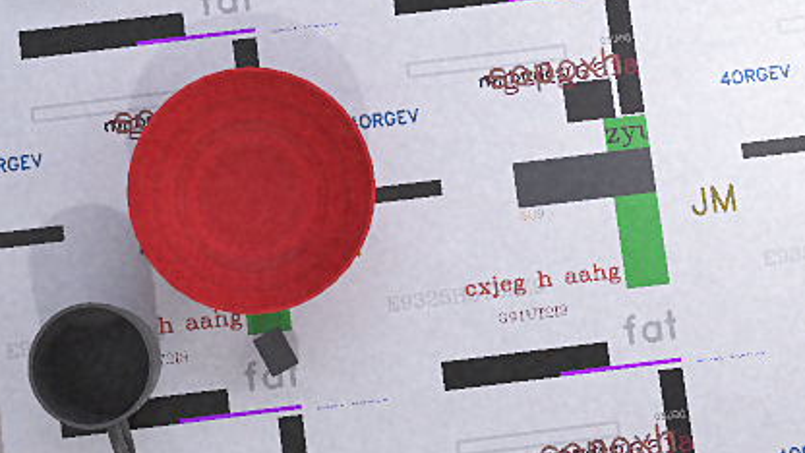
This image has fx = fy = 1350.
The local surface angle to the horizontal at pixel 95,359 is 0°.
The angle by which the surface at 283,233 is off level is 6°.
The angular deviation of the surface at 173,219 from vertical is 48°.
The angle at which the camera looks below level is 83°.
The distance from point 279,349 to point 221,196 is 0.128 metres.
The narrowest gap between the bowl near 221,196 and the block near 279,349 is 0.024 metres.
